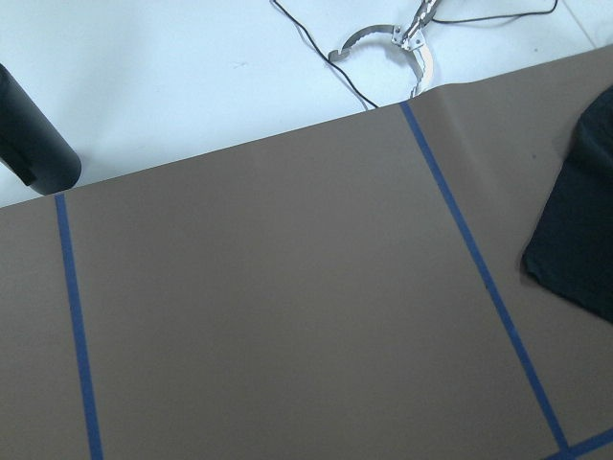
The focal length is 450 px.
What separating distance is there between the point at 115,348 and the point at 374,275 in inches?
10.29

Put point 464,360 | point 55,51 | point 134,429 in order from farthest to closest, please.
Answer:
point 55,51, point 464,360, point 134,429

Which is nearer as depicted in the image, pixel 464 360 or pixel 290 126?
pixel 464 360

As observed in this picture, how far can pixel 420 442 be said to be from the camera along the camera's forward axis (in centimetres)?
40.5

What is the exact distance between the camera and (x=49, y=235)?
0.457m

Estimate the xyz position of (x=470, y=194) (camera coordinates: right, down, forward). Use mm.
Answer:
(183, -43, 497)

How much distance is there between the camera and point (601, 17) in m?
0.746

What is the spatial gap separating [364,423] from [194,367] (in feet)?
0.543

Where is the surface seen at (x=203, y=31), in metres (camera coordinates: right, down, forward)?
(-0.160, -0.312, 0.690)

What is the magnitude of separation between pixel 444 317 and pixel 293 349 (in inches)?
6.09

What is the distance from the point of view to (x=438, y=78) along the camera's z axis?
683mm

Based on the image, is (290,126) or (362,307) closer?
(362,307)

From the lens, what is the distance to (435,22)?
2.368 ft

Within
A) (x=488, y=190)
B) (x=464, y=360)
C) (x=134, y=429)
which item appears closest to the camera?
(x=134, y=429)

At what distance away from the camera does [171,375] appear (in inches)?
16.36

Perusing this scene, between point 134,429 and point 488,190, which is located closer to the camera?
point 134,429

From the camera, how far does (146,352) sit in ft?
1.383

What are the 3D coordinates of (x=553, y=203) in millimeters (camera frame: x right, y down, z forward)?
(275, -32, 498)

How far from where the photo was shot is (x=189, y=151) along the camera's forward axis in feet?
2.013

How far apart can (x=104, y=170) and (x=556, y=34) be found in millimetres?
736

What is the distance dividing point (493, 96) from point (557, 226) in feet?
0.581

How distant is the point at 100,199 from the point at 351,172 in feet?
0.894

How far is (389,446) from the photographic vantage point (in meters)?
0.403
